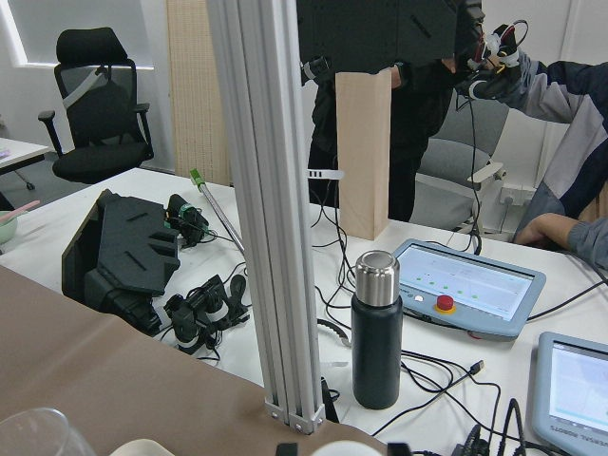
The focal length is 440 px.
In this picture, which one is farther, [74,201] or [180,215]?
[74,201]

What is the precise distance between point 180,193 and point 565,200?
1104mm

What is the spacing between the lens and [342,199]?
1.072m

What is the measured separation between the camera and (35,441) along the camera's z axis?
1.015 ft

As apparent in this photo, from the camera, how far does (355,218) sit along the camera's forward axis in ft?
3.544

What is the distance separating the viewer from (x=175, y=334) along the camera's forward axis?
73.6cm

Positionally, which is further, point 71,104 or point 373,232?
point 71,104

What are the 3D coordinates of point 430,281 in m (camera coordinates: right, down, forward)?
(0.249, 0.109, 0.871)

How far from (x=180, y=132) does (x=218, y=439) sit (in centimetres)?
245.8

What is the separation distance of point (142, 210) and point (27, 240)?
483 mm

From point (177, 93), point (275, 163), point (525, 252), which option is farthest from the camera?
point (177, 93)

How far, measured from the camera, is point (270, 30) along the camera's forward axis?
12.04 inches

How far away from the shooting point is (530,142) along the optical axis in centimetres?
204.5

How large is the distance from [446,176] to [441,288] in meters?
1.378

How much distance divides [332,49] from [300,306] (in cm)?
71.3

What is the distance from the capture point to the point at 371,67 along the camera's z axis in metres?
0.901

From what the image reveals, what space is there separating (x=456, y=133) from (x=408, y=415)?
1670mm

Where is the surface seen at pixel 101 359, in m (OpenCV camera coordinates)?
(-0.295, 0.192, 0.635)

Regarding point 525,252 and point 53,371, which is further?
point 525,252

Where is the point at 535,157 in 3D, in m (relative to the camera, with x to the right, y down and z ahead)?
(1.082, -0.327, 2.065)

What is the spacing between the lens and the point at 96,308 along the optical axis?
30.80 inches

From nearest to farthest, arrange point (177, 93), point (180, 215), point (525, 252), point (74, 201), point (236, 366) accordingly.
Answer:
point (236, 366)
point (525, 252)
point (180, 215)
point (74, 201)
point (177, 93)

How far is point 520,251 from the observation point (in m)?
0.997
